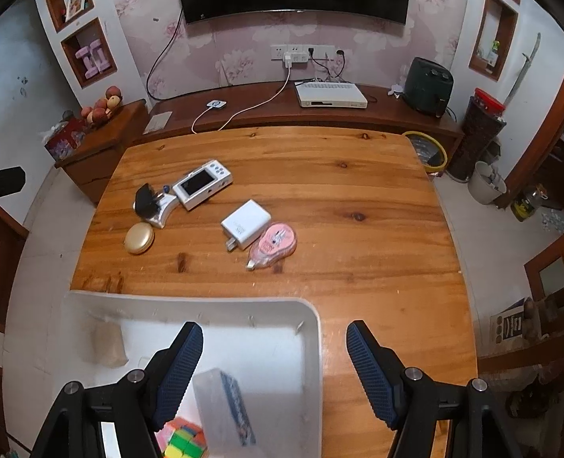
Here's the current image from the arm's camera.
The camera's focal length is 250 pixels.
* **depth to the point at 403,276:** 0.30 meters
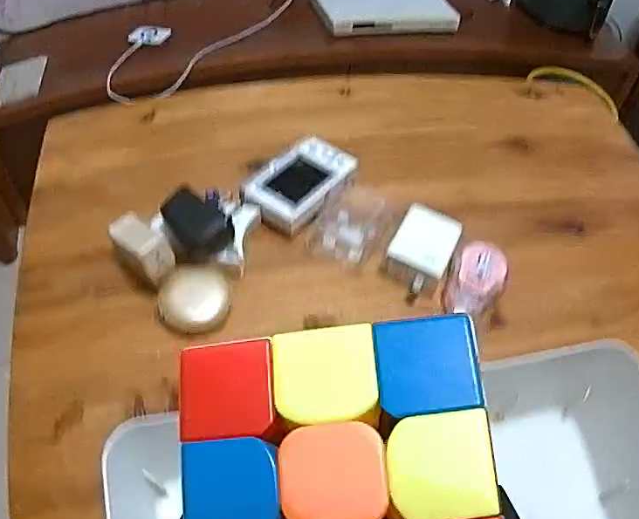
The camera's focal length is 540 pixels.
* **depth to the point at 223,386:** 0.08 meters
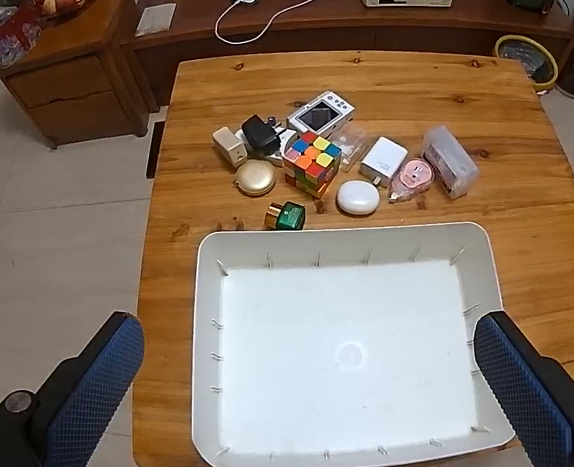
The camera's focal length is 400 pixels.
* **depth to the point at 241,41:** 1.14 meters
